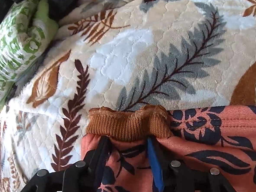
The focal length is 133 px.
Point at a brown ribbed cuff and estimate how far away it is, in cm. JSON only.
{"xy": [128, 124], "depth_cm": 11.3}
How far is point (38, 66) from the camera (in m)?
0.318
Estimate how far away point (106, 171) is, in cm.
10.6
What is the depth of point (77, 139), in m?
0.178
